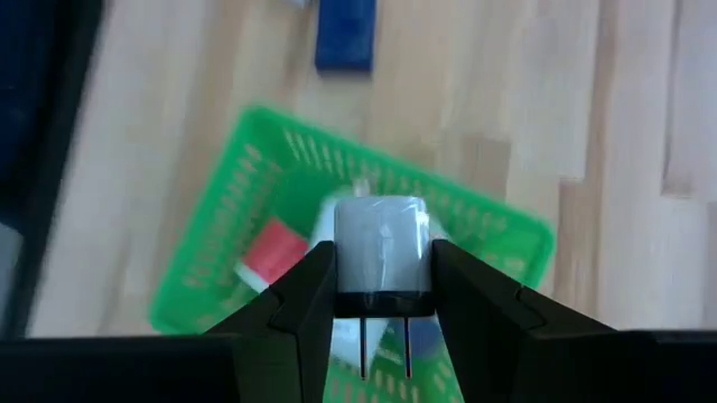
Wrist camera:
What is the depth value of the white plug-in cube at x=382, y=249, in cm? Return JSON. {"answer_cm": 10}
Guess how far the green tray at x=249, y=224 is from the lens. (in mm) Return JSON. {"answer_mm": 211}
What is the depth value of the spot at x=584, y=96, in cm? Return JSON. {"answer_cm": 22}
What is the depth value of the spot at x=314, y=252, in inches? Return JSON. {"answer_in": 4}
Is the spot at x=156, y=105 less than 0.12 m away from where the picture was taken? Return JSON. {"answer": false}
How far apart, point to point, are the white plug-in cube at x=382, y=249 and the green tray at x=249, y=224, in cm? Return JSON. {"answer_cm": 13}
